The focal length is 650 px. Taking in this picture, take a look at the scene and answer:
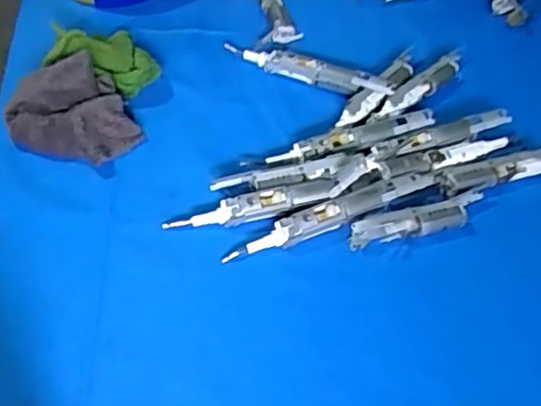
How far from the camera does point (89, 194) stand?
45.8cm

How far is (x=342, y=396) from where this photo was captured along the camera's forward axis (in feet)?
1.256

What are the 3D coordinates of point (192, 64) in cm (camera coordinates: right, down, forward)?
(-6.8, -12.1, 56.2)

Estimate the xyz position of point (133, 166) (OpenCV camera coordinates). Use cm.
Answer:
(-10.3, -2.7, 48.3)

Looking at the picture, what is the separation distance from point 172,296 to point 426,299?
166 millimetres

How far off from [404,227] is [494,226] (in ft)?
0.246

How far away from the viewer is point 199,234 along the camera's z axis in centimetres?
44.3

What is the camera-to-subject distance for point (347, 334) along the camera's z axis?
0.409 metres

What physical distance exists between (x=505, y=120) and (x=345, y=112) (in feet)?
0.399

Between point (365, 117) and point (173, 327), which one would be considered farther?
point (365, 117)

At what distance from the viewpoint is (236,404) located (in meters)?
0.375

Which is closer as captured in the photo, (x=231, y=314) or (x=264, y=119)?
(x=231, y=314)

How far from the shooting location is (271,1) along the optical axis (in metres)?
0.602

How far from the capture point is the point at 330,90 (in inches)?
21.19

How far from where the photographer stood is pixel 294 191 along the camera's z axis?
0.454m

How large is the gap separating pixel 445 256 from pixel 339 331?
0.097 meters

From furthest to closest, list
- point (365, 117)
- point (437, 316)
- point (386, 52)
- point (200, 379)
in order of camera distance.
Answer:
point (386, 52) → point (365, 117) → point (437, 316) → point (200, 379)

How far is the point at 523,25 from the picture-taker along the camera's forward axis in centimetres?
61.8

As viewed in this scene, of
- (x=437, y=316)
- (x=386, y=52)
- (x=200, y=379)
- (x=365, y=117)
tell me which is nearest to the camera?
(x=200, y=379)

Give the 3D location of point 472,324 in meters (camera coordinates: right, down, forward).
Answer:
(0.130, 0.078, 0.426)

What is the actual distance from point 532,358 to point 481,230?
0.314 feet

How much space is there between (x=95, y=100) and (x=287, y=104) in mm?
154

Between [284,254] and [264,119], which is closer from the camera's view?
[284,254]
